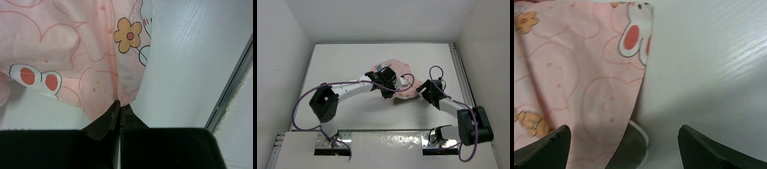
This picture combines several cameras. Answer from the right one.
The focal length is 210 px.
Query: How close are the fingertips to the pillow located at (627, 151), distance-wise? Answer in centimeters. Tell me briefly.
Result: Measured from the fingertips, the pillow located at (627, 151) is 5.5 cm away.
